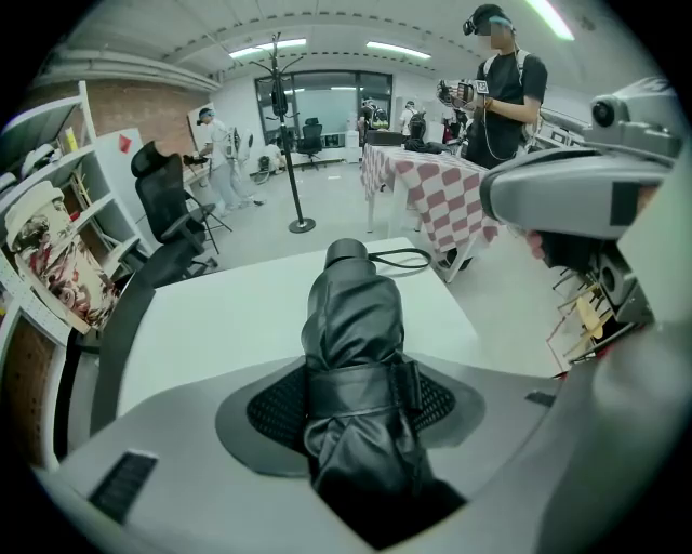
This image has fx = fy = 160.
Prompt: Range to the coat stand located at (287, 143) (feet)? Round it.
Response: about 4 feet

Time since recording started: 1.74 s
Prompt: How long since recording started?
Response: 1.74 s

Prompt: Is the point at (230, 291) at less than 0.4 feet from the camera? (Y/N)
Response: N

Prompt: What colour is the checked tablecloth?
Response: The tablecloth is red and white.

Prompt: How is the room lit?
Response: Brightly, by ceiling strip lights

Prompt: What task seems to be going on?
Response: Gripping a folded umbrella

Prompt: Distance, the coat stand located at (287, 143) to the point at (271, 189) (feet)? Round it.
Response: about 6 feet

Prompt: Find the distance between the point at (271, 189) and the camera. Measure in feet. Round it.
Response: about 9 feet

